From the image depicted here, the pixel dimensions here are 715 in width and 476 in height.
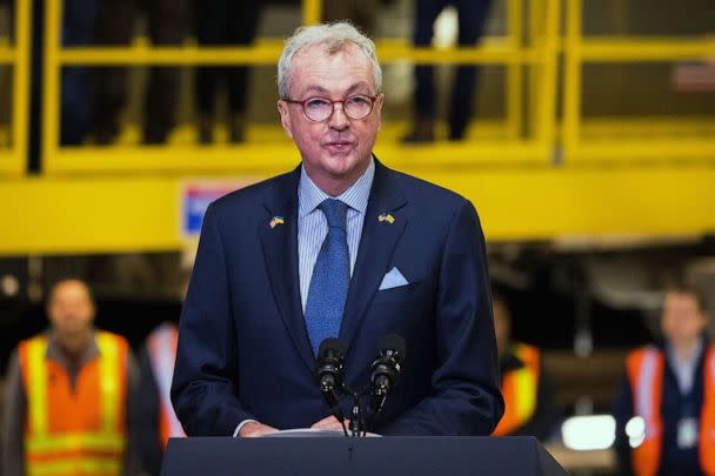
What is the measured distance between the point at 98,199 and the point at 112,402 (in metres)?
1.28

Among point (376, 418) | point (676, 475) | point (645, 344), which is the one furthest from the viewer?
point (645, 344)

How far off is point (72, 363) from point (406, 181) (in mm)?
9569

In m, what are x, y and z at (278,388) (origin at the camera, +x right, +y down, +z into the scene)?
(-0.17, 0.33, 7.22)

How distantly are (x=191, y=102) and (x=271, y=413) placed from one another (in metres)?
22.2

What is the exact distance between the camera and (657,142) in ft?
63.2

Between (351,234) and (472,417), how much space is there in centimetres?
57

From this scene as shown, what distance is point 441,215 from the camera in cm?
731

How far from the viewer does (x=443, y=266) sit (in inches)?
284

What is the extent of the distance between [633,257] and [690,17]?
311cm

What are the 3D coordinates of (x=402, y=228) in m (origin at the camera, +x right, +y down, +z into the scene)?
(0.10, -0.02, 7.29)

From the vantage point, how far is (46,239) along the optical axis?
1734cm

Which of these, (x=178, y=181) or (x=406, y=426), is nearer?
(x=406, y=426)

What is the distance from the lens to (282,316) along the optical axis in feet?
23.5

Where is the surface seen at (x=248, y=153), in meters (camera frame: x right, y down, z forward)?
(-0.59, -0.46, 18.20)

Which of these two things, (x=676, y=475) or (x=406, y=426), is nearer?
(x=406, y=426)

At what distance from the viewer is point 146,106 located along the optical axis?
19.7m

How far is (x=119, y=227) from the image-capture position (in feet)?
57.4

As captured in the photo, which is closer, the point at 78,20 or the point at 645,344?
the point at 78,20

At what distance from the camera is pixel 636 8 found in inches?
1551

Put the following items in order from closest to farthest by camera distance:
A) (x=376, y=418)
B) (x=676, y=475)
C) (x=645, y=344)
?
(x=376, y=418) → (x=676, y=475) → (x=645, y=344)

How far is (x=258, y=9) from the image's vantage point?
19656mm

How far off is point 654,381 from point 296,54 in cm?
975
